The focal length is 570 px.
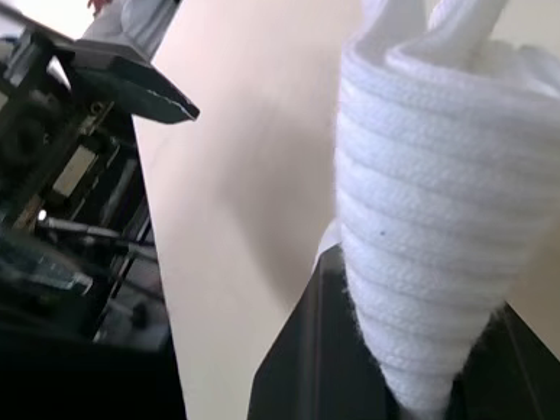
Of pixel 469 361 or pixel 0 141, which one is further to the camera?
pixel 0 141

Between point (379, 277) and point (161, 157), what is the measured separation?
0.44m

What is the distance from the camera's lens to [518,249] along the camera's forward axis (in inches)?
2.29

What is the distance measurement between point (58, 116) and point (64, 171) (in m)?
0.02

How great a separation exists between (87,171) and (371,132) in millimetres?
194

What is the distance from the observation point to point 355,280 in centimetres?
6.3

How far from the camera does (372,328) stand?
0.201 ft

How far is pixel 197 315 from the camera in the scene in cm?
31.8

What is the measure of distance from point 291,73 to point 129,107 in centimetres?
11.4

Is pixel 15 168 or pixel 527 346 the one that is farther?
pixel 15 168

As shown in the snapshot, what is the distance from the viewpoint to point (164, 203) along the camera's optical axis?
43.5 centimetres

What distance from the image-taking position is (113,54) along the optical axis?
0.22 m

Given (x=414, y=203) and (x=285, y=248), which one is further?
(x=285, y=248)

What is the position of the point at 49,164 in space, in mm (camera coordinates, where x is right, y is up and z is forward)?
(-87, 17, 223)

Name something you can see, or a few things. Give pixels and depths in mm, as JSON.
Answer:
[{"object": "white fabric", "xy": [457, 209], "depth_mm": 55}]

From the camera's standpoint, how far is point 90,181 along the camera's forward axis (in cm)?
23.2

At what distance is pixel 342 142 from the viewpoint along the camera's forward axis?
0.06 m

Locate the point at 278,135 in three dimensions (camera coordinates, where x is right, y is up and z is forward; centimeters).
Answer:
(-0.1, 4.1, 30.9)
